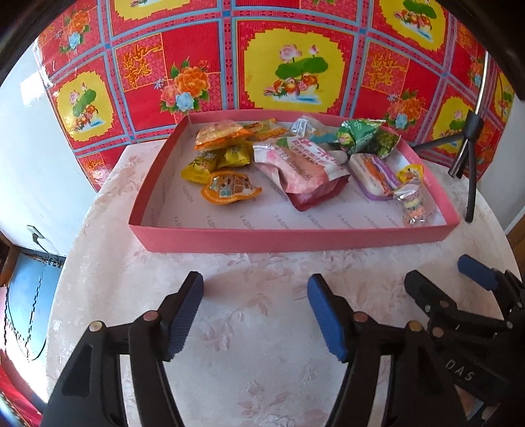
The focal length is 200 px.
Question: If the image is split into two equal columns numbered 0 and 1 from the right, which holds the pink box at (170,218), column 0 or column 1?
Answer: column 1

Question: With the camera turning rightward, would whatever is at the centre of the current view leave the shot earlier or later than the pink box at (170,218)?
Answer: later

